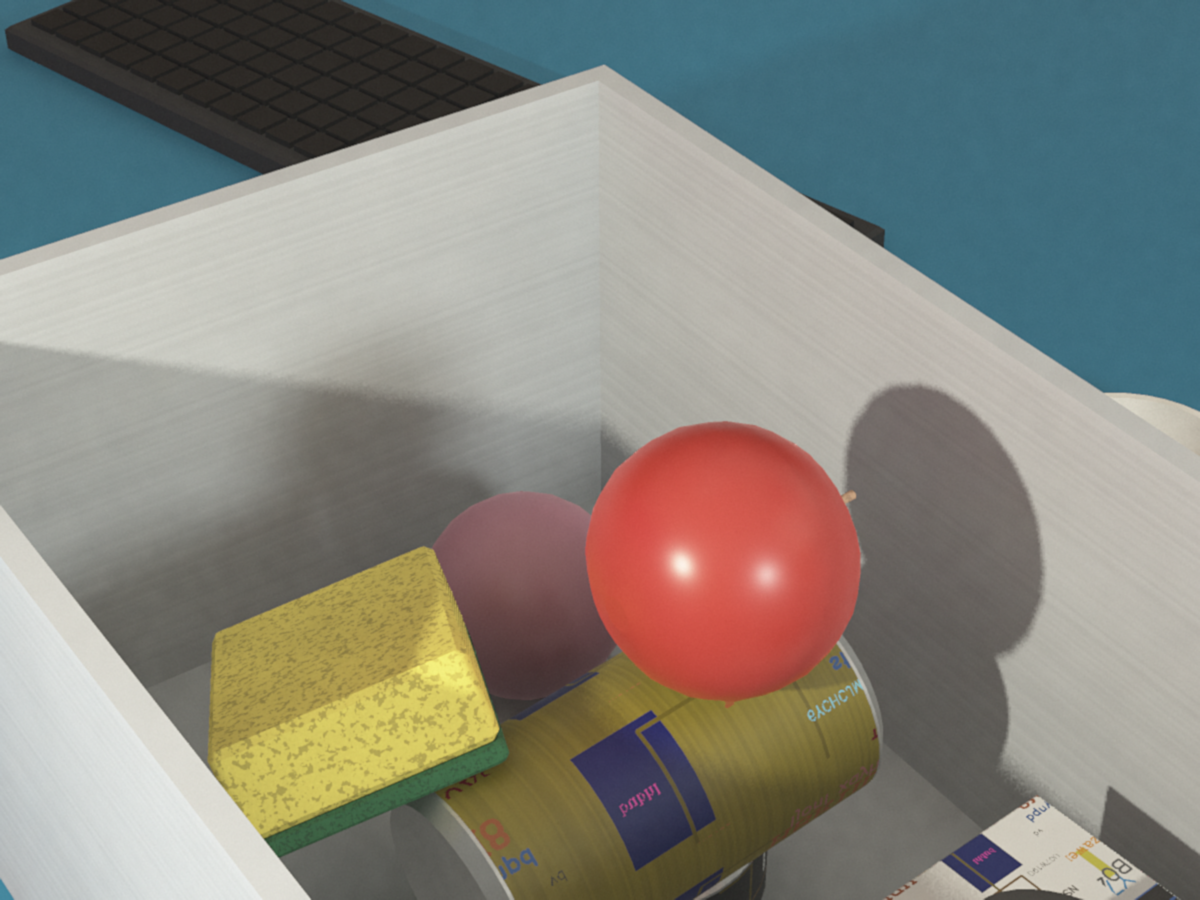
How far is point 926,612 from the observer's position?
2.235ft

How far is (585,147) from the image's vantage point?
74.4cm

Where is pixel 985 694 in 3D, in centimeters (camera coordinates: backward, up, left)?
(-67.0, -7.1, -11.3)

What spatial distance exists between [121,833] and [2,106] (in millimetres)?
624

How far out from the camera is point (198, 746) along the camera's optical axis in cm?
72.8

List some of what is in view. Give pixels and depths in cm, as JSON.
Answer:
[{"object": "ball", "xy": [525, 592], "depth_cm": 70.2}]

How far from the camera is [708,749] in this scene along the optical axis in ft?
1.932

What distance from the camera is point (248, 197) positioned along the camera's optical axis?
2.219 feet

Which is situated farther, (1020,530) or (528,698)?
(528,698)

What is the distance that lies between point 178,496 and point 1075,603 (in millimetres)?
279

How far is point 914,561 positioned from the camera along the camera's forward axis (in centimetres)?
67.7

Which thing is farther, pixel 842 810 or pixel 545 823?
pixel 842 810

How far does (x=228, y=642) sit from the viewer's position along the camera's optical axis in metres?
0.649

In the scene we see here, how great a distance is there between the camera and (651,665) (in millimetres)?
566

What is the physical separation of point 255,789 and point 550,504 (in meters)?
0.183

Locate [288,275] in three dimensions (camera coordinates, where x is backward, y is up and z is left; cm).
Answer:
(-69.9, 5.3, 9.5)

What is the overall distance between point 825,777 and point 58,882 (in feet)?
0.681

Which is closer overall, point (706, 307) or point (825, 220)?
point (825, 220)
